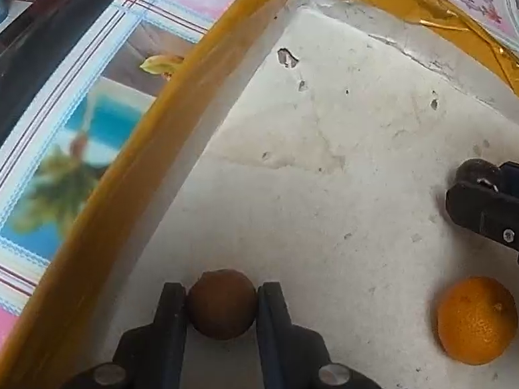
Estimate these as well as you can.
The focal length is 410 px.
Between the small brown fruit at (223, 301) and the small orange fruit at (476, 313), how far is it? roughly 8.7 cm
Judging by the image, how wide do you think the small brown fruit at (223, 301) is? My estimate is 2.0 cm.
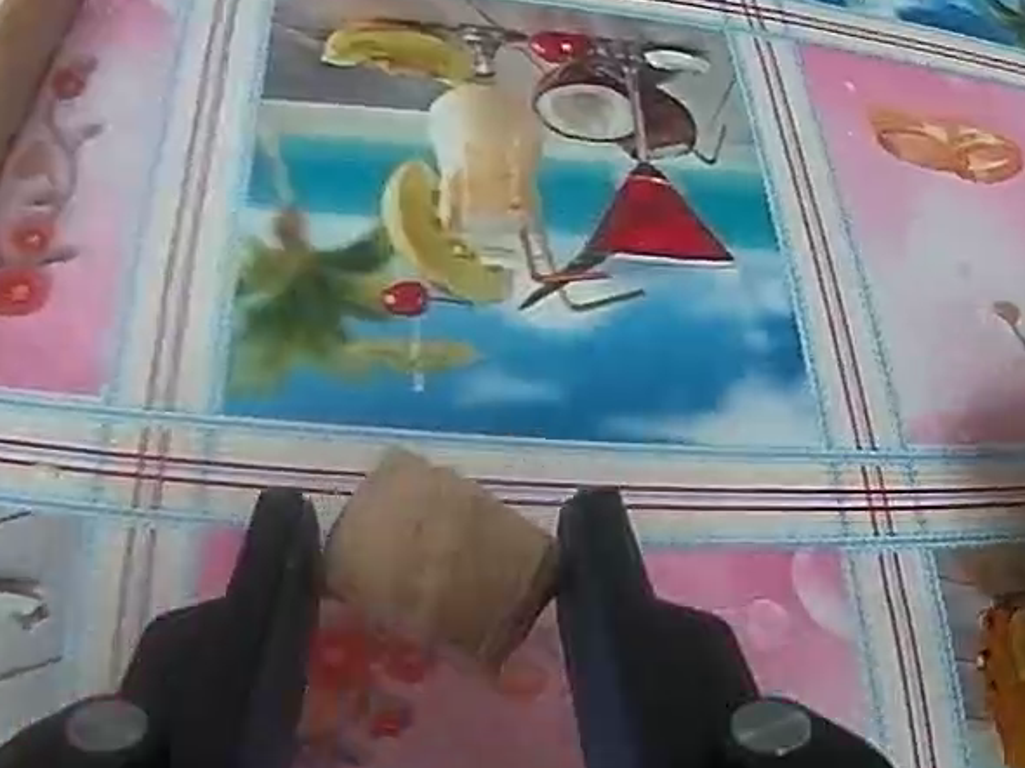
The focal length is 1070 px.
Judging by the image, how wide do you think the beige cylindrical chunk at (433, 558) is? My estimate is 2.3 cm.
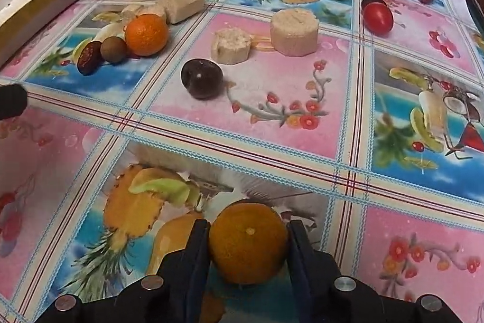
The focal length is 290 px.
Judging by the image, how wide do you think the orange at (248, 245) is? My estimate is 3.0 cm.
